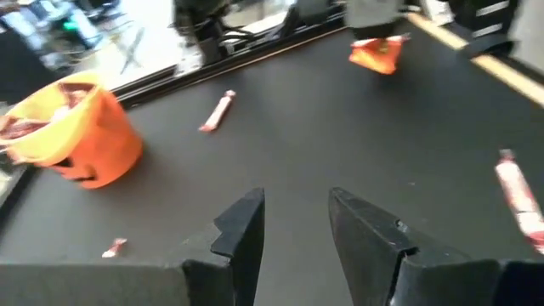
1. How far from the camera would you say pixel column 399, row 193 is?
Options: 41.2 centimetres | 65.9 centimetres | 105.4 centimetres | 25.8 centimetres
25.8 centimetres
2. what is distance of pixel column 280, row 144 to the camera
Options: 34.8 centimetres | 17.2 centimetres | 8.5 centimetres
34.8 centimetres
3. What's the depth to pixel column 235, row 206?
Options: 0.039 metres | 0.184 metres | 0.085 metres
0.085 metres
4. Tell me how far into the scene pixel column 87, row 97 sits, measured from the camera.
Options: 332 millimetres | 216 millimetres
332 millimetres
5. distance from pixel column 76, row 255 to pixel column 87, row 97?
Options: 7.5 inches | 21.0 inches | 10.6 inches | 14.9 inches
7.5 inches
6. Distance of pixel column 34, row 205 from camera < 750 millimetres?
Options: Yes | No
Yes
